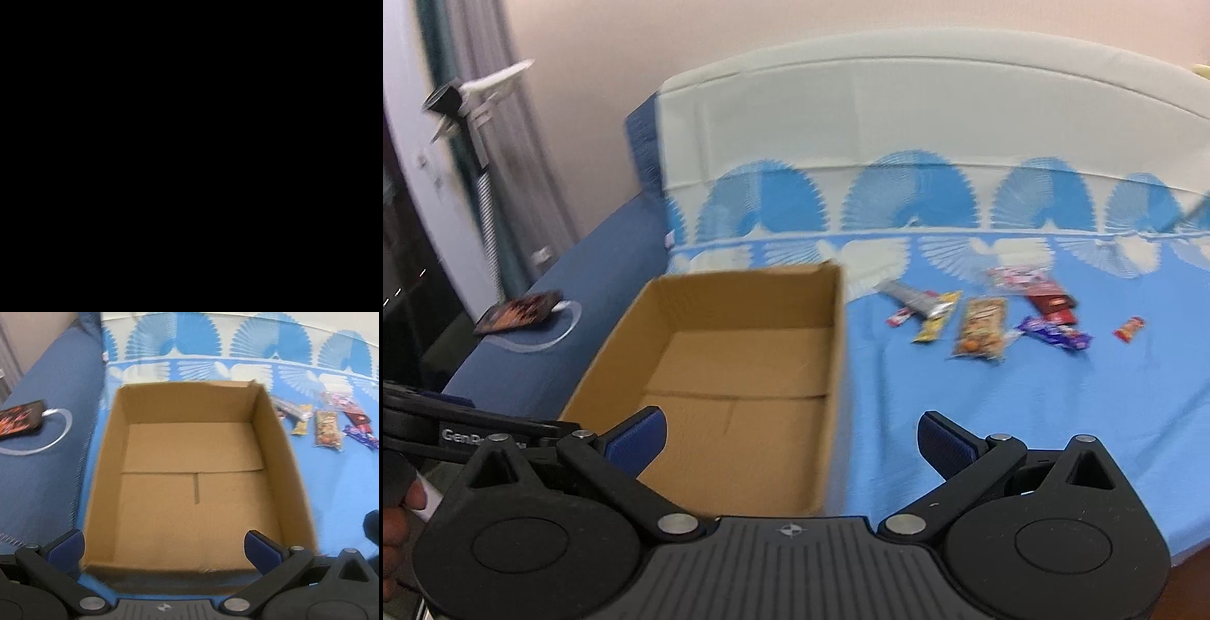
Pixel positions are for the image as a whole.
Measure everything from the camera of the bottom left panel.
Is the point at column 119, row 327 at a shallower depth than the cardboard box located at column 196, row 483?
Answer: nope
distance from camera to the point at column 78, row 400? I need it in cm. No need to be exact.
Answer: 45cm
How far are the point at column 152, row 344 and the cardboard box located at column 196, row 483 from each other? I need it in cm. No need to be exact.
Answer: 42cm
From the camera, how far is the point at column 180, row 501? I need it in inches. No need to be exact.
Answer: 16in
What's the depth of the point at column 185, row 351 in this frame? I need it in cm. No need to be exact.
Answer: 62cm
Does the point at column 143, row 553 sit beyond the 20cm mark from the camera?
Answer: yep
